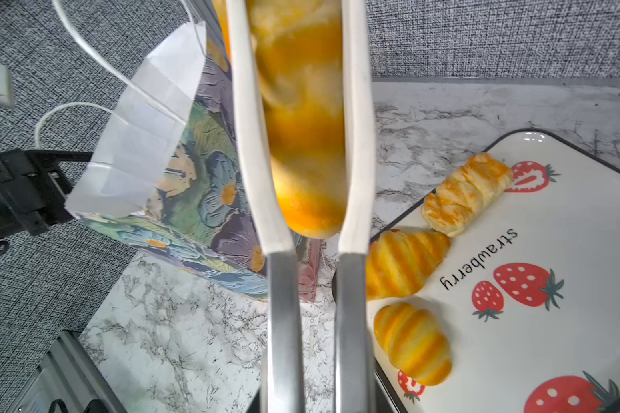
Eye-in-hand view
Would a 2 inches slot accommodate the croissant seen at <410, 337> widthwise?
no
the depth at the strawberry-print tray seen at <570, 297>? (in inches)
Close to 11.2 inches.
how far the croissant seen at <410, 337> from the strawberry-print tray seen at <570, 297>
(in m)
Straight line: 0.177 metres.
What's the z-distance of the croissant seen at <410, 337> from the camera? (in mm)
280 millimetres, roughly.
